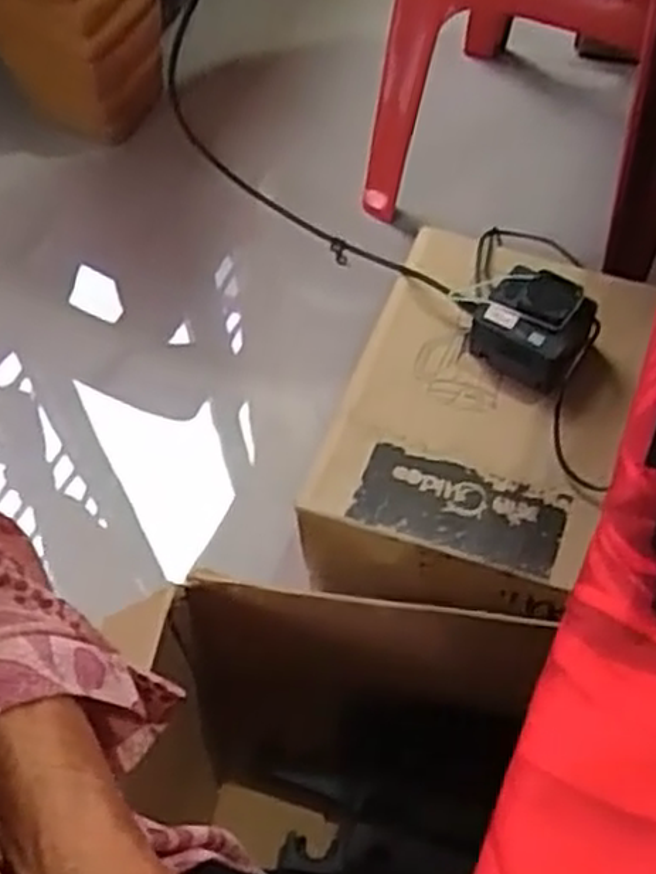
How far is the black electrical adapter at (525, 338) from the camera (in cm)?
81.0
